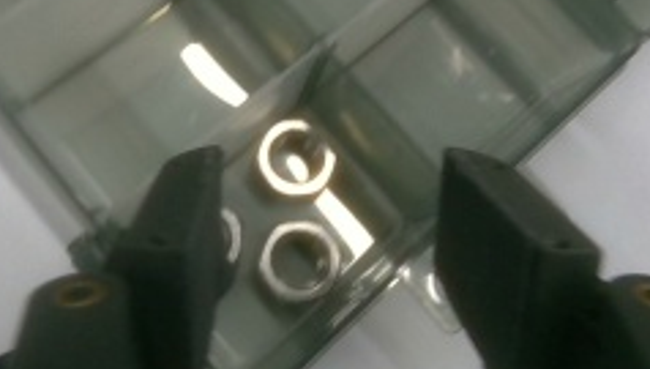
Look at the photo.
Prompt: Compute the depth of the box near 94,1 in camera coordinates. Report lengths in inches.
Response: 5.5 in

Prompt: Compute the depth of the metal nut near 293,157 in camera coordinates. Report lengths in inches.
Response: 6.6 in

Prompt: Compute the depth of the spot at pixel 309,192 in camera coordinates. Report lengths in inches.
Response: 6.2 in

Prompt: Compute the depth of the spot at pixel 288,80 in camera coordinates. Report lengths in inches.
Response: 5.3 in

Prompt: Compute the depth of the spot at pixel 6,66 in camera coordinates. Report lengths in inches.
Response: 5.3 in

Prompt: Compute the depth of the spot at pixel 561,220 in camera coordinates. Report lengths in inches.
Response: 3.1 in

